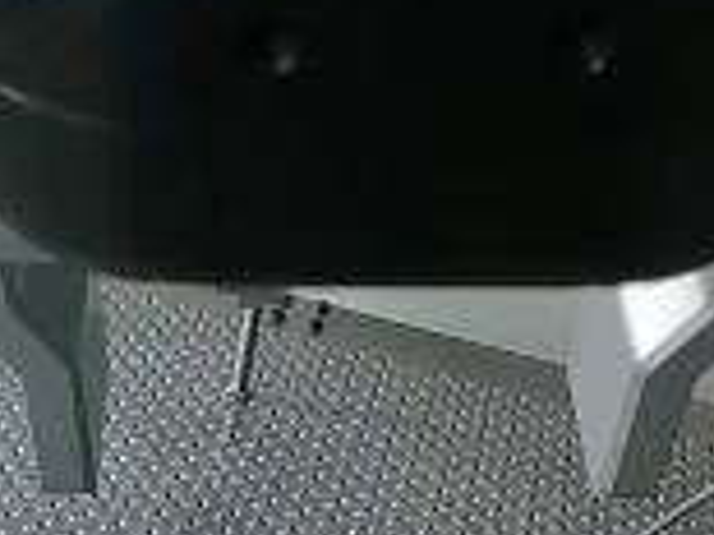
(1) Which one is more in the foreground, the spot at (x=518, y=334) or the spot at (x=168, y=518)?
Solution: the spot at (x=168, y=518)
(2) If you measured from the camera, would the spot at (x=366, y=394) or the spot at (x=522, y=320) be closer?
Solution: the spot at (x=366, y=394)
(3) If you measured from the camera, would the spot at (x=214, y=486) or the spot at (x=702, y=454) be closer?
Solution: the spot at (x=214, y=486)
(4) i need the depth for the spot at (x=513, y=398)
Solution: 101.8 cm
